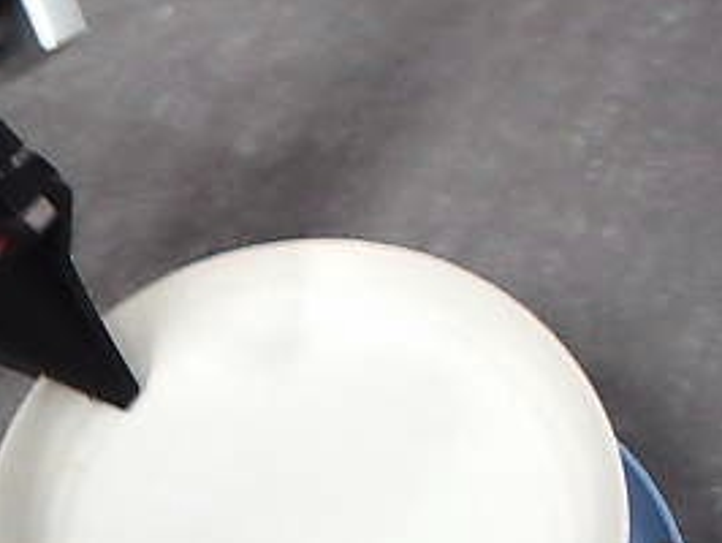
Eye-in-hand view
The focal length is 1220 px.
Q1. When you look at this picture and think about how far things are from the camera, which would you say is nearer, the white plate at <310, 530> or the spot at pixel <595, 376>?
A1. The white plate at <310, 530>, I think.

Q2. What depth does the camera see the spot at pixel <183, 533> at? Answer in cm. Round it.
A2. About 39 centimeters.

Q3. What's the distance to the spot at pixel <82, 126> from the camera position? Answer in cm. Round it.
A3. I'd estimate 64 centimeters.

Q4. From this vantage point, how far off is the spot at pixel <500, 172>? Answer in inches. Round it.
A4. The depth is 22 inches.

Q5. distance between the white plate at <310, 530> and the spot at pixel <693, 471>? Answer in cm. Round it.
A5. It comes to 15 centimeters.

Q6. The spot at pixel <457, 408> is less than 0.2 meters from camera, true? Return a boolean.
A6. False

